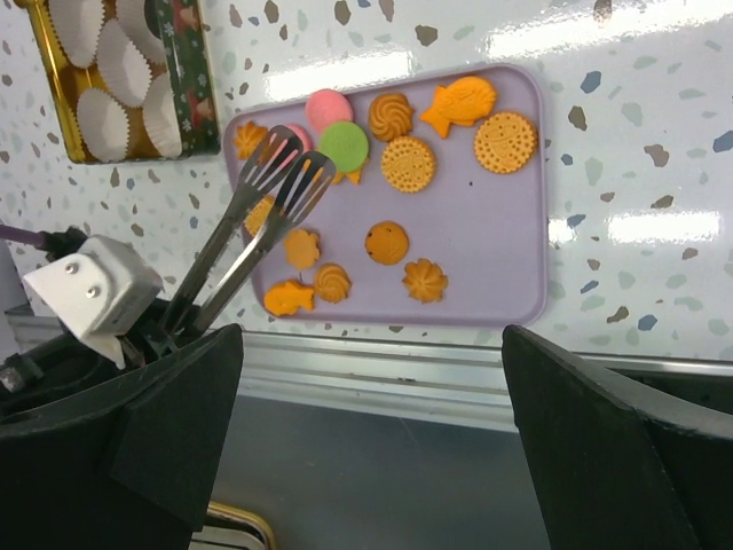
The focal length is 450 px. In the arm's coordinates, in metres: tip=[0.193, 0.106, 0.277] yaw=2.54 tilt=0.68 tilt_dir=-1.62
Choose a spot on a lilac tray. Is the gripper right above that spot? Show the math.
Lilac tray: at (477, 222)
Going straight down, the gripper lands at: (497, 214)
Offset right in the image ~ -0.017 m
Offset up in the image ~ -0.008 m
Image right, in the arm's axes = (cos(yaw), sin(yaw)) = (cos(2.54), sin(2.54)) = (-0.824, 0.566)
Image up, in the arm's axes = (-sin(yaw), cos(yaw)) = (-0.566, -0.824)
Move = offset right * image right + offset up * image up = -0.017 * (-0.824, 0.566) + (-0.008) * (-0.566, -0.824) = (0.019, -0.003) m
New position = tip + move = (0.193, 0.106) + (0.019, -0.003) = (0.212, 0.103) m
Length of the move = sqrt(0.019**2 + (-0.003)**2) = 0.019 m
Lined up (within 0.02 m)? 0.019 < 0.02, so yes
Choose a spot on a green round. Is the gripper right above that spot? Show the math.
Green round: at (345, 143)
Going straight down, the gripper lands at: (497, 214)
Offset right in the image ~ -0.131 m
Offset up in the image ~ 0.057 m
Image right, in the arm's axes = (cos(yaw), sin(yaw)) = (cos(2.54), sin(2.54)) = (-0.824, 0.566)
Image up, in the arm's axes = (-sin(yaw), cos(yaw)) = (-0.566, -0.824)
Move = offset right * image right + offset up * image up = -0.131 * (-0.824, 0.566) + 0.057 * (-0.566, -0.824) = (0.076, -0.121) m
New position = tip + move = (0.193, 0.106) + (0.076, -0.121) = (0.269, -0.015) m
Length of the move = sqrt(0.076**2 + (-0.121)**2) = 0.143 m
Lined up (within 0.02 m)? 0.143 >= 0.02, so no
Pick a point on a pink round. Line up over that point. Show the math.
Pink round: at (326, 108)
Going straight down, the gripper lands at: (497, 214)
Offset right in the image ~ -0.150 m
Offset up in the image ~ 0.086 m
Image right, in the arm's axes = (cos(yaw), sin(yaw)) = (cos(2.54), sin(2.54)) = (-0.824, 0.566)
Image up, in the arm's axes = (-sin(yaw), cos(yaw)) = (-0.566, -0.824)
Move = offset right * image right + offset up * image up = -0.150 * (-0.824, 0.566) + 0.086 * (-0.566, -0.824) = (0.075, -0.156) m
New position = tip + move = (0.193, 0.106) + (0.075, -0.156) = (0.268, -0.050) m
Length of the move = sqrt(0.075**2 + (-0.156)**2) = 0.173 m
Lined up to begin with (within 0.02 m)? 0.173 >= 0.02, so no
